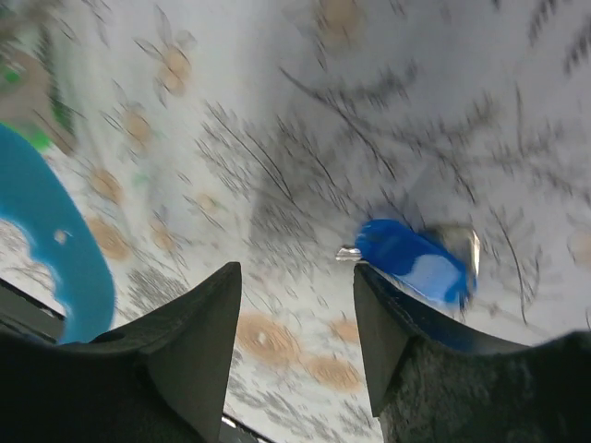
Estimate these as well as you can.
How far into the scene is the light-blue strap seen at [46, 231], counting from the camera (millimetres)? ~140mm
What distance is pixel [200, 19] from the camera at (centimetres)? ~11.6cm
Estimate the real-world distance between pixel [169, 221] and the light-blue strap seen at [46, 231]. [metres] ~0.050m
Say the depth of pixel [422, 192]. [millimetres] ~123mm
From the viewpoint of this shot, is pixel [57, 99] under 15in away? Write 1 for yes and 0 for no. 1
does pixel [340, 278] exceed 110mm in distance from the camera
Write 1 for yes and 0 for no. 1
